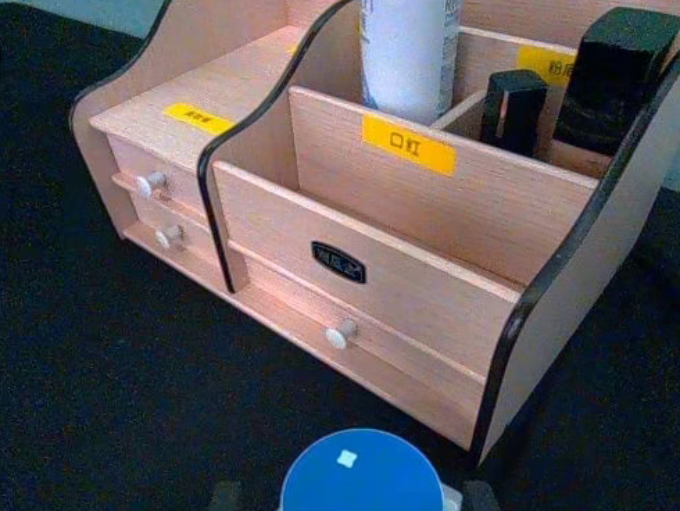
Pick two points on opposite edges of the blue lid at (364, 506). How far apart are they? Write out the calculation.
True size ≈ 4.9 cm
Opposite edges: (282, 506), (442, 506)
Size in the image = 442 - 282 = 160 px
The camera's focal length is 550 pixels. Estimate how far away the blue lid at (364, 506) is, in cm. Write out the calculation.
Distance from the camera = focal length · true size / size in the image = 550 · 4.9 / 160 = 16.8 cm
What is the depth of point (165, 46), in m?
0.332
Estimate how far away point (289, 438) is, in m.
0.259
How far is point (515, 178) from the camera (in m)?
0.221
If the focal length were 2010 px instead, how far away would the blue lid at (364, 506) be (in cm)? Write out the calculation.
Distance from the camera = focal length · true size / size in the image = 2010 · 4.9 / 160 = 61.6 cm
